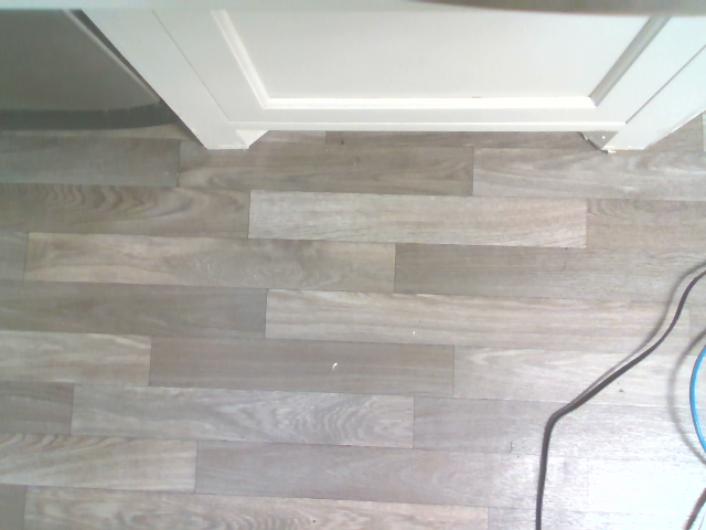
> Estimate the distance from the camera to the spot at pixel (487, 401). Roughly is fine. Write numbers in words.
Eighty-seven centimetres.
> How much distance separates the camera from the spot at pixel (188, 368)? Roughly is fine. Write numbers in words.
Ninety centimetres.
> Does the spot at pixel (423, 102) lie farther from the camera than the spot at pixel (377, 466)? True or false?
False.
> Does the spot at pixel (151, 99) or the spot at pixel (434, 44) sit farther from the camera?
The spot at pixel (151, 99).
